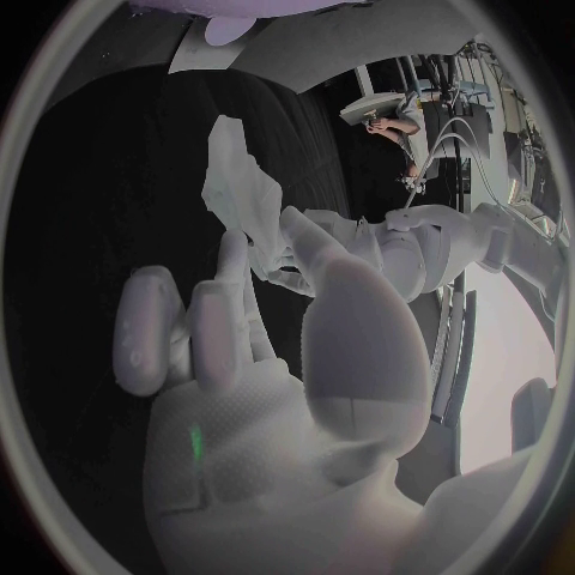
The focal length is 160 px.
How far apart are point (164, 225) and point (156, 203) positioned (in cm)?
6.2

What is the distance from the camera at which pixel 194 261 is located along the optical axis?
1.595 feet

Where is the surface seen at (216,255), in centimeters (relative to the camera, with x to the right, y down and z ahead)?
(-24.5, -9.1, 55.2)

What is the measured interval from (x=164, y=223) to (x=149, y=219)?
0.164 feet

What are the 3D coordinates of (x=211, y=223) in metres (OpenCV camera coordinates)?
(-0.260, -0.183, 0.529)

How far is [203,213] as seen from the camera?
1.631 ft

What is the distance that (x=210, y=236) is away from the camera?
529mm

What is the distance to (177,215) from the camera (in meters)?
0.423

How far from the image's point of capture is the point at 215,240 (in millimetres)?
547

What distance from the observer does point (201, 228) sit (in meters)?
0.499

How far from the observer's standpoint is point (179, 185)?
0.413m

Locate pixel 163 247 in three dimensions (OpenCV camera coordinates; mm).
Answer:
(-356, -94, 395)

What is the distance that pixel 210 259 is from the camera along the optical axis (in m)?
0.536

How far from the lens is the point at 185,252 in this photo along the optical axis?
1.494 feet
